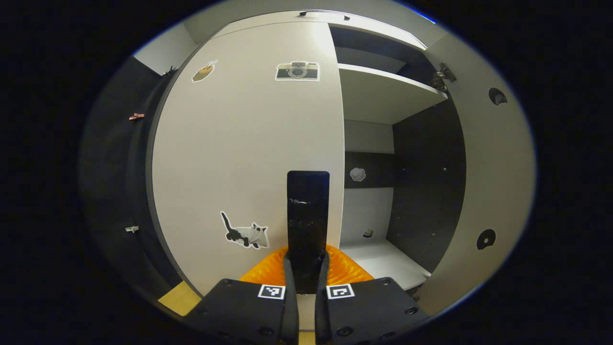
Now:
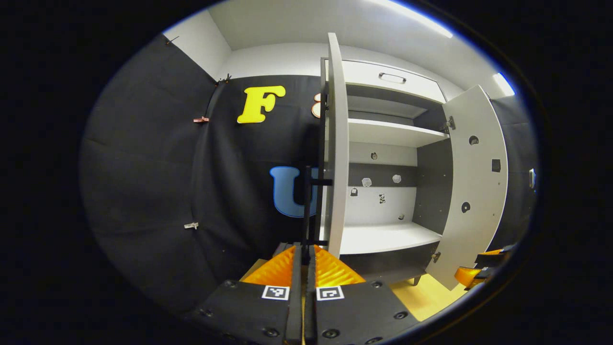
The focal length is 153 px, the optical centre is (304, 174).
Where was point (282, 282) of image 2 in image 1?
on the gripper
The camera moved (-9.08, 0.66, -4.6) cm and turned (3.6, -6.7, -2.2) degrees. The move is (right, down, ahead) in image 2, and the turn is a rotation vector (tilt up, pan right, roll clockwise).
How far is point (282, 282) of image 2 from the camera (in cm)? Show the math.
In image 1: it moves with the camera, so can't triangulate
Depth ≈ 7.4 cm
